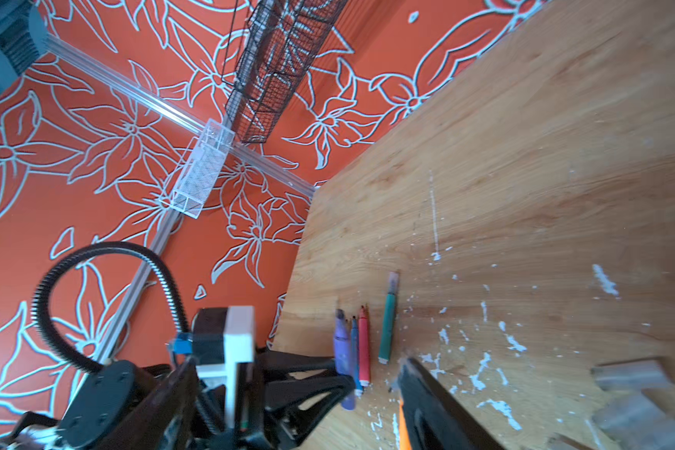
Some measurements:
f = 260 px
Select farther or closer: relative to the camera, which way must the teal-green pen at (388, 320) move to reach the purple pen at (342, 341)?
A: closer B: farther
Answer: A
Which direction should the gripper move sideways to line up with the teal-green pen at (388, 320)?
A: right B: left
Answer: A
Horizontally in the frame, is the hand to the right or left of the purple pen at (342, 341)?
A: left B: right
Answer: A
